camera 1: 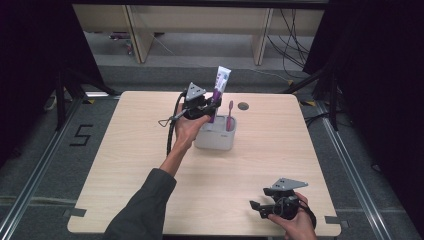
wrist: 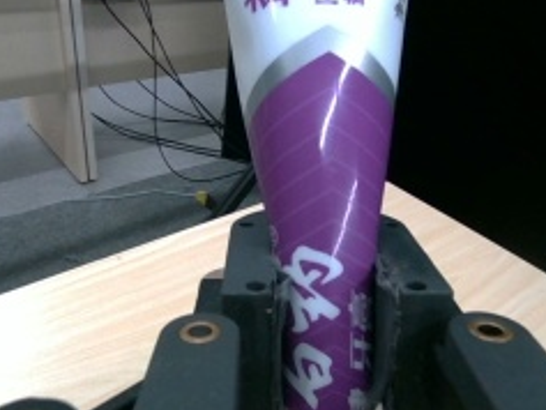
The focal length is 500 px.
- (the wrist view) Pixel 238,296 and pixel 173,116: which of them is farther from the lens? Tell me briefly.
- Of the pair pixel 238,296 and pixel 173,116, the one farther out is pixel 173,116.
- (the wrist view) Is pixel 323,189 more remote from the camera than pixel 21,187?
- No
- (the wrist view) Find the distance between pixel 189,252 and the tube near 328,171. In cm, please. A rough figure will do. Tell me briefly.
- The estimated distance from the tube near 328,171 to pixel 189,252 is 35 centimetres.
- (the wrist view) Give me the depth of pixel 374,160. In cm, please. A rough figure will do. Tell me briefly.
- Seen from the camera, pixel 374,160 lies at a depth of 8 centimetres.
